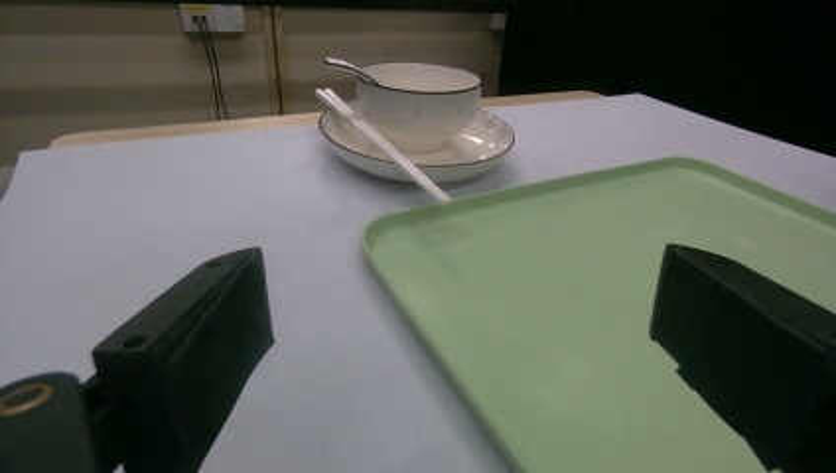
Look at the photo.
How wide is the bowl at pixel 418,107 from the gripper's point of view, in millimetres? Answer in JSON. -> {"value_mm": 101}
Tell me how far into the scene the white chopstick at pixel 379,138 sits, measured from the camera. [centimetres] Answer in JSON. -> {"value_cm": 34.9}
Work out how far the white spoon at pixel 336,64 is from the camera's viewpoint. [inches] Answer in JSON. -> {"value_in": 13.7}
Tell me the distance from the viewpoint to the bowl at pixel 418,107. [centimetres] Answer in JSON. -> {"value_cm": 34.6}
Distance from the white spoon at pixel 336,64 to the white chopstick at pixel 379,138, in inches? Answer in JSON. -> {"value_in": 2.8}
